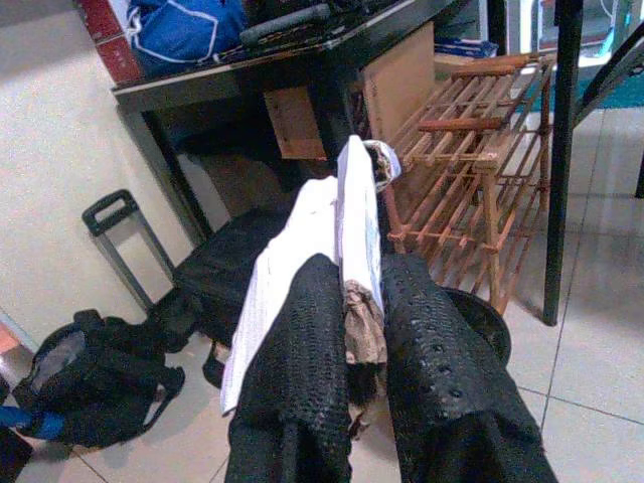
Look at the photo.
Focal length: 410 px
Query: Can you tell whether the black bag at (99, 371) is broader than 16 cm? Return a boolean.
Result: true
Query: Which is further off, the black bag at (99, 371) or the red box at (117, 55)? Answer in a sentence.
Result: Between the black bag at (99, 371) and the red box at (117, 55), the one lying at greater depth is the red box.
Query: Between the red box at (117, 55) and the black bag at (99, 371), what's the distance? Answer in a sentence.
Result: Between the red box at (117, 55) and the black bag at (99, 371), the distance is 80.9 cm.
